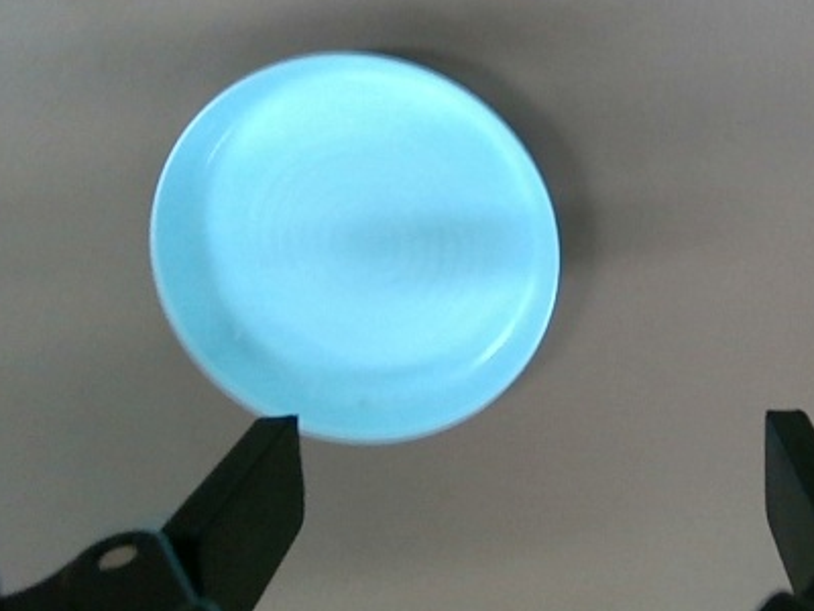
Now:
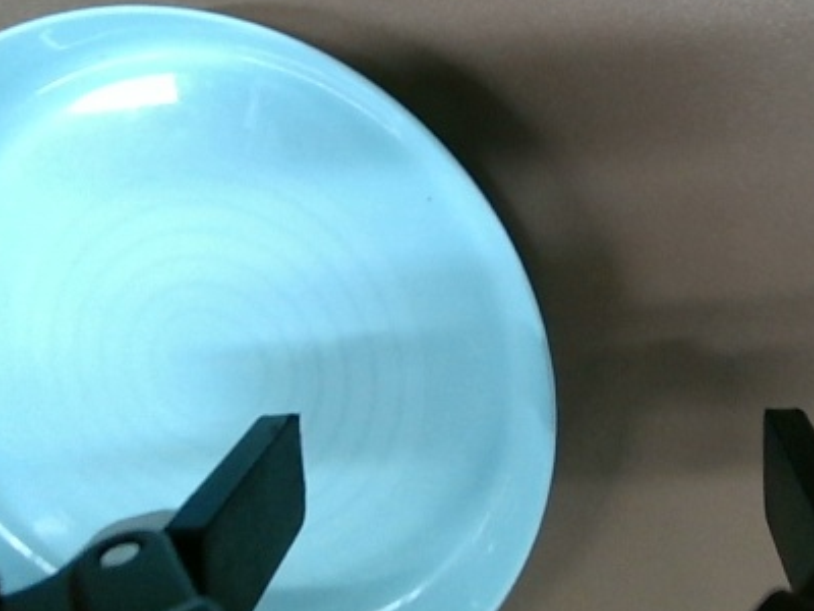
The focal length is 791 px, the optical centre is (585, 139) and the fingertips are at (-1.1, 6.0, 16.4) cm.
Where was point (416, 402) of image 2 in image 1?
[480, 250]
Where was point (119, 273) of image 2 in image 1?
[311, 191]
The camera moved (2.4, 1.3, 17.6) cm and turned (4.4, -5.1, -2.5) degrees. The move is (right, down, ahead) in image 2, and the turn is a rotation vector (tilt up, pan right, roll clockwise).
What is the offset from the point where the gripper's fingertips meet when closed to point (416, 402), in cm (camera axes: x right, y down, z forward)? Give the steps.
Match in image 1: (480, 250)
Lens distortion: small
With the camera's turn undone = (480, 250) rotated by (-4.4, 5.1, 2.5) degrees = (544, 308)
Shift in x = 544 - 416 = 128 px
Pixels from centre = 544 - 585 = -41 px
Depth = (focal length · move right - pixels from centre · move ahead) / shift = (791 · 2.4 - (-41) · 17.6) / 128 = (1898.4 - (-721.6)) / 128 = 2620 / 128 = 20.5 cm
Right of the camera = (x - centre x) · depth / focal length = (416 - 585) · 20.5 / 791 = -4.4 cm
Down from the camera = (y - centre y) · depth / focal length = (402 - 139) · 20.5 / 791 = 6.8 cm
Offset = (right, down, depth) - fingertips = (-4.4, 6.8, 20.5) - (-1.1, 6.0, 16.4) = (-3.3, 0.8, 4.1) cm
Would closing now pinch that exact spot? no
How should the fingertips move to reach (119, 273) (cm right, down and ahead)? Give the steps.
Match in image 1: (311, 191)
Lens distortion: small
With the camera's turn undone = (311, 191) rotated by (-4.4, 5.1, 2.5) degrees = (383, 240)
Shift in x = 383 - 119 = 264 px
Pixels from centre = 383 - 585 = -202 px
Depth = (focal length · move right - pixels from centre · move ahead) / shift = (791 · 2.4 - (-202) · 17.6) / 264 = (1898.4 - (-3555.2)) / 264 = 5453.6 / 264 = 20.7 cm
Right of the camera ≈ -12.4 cm
Down from the camera ≈ 3.6 cm
Offset = (right, down, depth) - fingertips = (-12.4, 3.6, 20.7) - (-1.1, 6.0, 16.4) = (-11.3, -2.4, 4.3) cm
Would closing now pinch that exact spot? no
